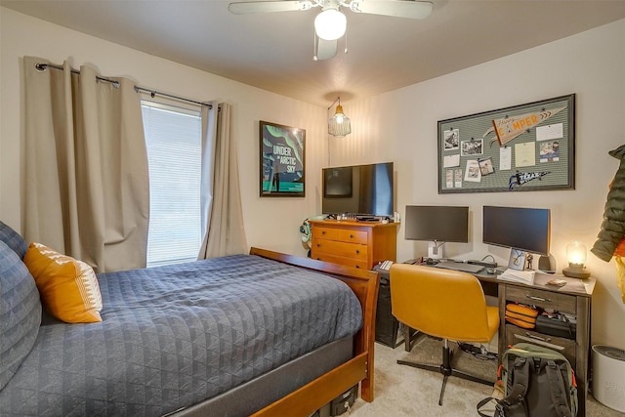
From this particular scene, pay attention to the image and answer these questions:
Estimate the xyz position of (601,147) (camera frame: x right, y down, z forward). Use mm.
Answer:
(2026, -425, 2084)

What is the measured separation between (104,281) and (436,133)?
118 inches

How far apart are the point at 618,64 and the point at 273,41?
241 cm

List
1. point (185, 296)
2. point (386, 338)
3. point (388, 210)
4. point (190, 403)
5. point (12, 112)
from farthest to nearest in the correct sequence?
point (388, 210), point (386, 338), point (12, 112), point (185, 296), point (190, 403)

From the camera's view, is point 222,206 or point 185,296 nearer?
point 185,296

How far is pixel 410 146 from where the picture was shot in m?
3.12

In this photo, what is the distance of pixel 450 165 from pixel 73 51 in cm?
320

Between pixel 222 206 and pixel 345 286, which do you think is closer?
pixel 345 286

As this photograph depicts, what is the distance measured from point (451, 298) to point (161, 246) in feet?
7.70

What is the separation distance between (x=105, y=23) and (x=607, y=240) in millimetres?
3599

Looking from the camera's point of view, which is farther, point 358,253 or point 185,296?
point 358,253

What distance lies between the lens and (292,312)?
1563mm

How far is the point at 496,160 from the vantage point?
2.56 m

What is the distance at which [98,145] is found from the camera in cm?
217

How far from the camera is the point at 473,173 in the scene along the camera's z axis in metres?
2.69

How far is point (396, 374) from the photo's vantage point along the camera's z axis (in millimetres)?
2184

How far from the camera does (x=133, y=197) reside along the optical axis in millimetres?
2367

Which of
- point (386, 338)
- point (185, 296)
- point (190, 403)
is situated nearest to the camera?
point (190, 403)

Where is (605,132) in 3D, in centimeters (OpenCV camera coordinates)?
(204, -53, 207)

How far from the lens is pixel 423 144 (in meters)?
3.02

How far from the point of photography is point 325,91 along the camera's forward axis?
3.26 meters

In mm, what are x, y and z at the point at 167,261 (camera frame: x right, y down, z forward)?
(-1304, 474, 2670)

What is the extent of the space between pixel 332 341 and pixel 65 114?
91.6 inches
